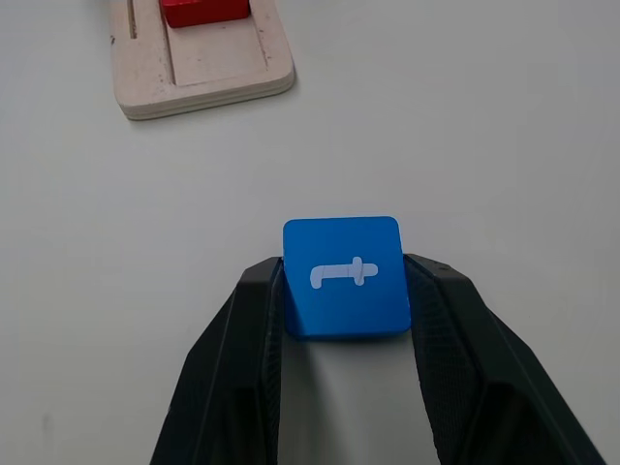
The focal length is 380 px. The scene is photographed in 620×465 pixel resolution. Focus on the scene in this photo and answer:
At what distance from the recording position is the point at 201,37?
0.462ft

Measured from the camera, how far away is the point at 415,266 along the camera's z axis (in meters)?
0.089

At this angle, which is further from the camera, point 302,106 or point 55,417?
point 302,106

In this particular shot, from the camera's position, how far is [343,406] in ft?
0.320

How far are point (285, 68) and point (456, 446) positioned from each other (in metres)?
0.122

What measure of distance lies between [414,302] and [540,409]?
35 mm

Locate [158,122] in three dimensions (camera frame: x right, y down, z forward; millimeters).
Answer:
(-51, -38, 132)

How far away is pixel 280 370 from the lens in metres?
0.080

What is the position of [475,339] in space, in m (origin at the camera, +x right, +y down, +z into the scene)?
(0.028, 0.018, 0.063)

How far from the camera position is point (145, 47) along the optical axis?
136mm

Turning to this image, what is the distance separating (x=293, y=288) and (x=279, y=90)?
7.8 cm

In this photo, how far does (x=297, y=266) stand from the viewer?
0.094 metres

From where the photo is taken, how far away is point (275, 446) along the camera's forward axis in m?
0.072

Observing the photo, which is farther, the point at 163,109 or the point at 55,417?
the point at 163,109

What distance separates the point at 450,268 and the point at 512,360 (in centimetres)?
2.7

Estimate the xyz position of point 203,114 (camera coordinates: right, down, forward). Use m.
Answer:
(-0.036, -0.041, 0.134)

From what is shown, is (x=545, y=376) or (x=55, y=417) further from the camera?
(x=55, y=417)

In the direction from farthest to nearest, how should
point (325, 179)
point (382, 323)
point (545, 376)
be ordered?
1. point (325, 179)
2. point (382, 323)
3. point (545, 376)

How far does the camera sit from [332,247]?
3.78 inches

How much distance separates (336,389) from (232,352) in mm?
46

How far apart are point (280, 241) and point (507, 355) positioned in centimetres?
7.0

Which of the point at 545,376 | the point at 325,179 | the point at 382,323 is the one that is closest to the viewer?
the point at 545,376

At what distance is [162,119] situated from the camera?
0.435ft
